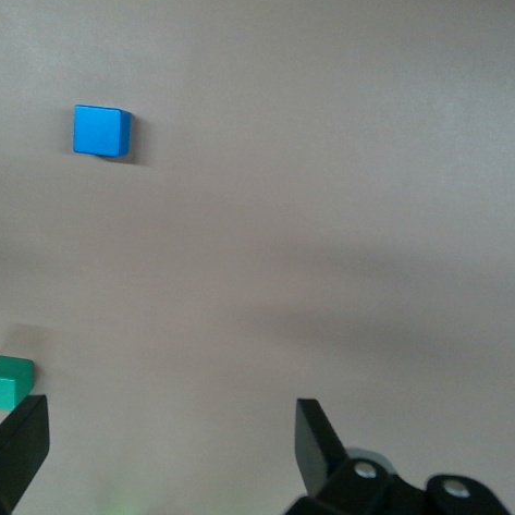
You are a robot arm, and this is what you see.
Query: If the gripper moves 50 centimeters in the direction it points, is it still short of the blue block at pixel 100,127, or not? Yes or no?
Result: no
Query: In the wrist image, what vertical offset does the blue block at pixel 100,127 have from the end effector's pointing axis?
Result: up: 16.0 centimeters
Query: Is the blue block at pixel 100,127 rightward of where the gripper currently is? Yes or no?
Result: no
